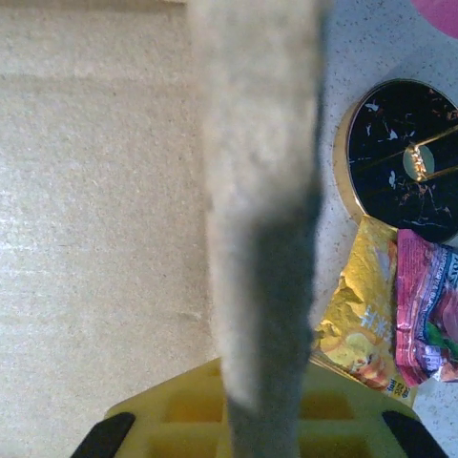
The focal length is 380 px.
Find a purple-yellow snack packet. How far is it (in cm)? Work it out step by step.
Position in the image: (450, 288)
Edges: (451, 381), (453, 248)
Apparent span = √((453 - 451)² + (381 - 248)²) = 133 px
Actual span ≈ 10.9 cm
Depth = focal length · actual span / apparent span = 380 · 10.9 / 133 = 31.1 cm
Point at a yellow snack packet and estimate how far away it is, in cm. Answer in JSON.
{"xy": [355, 341], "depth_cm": 28.2}
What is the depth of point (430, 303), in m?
0.292
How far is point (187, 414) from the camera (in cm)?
7.1
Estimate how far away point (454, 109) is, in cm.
35.4
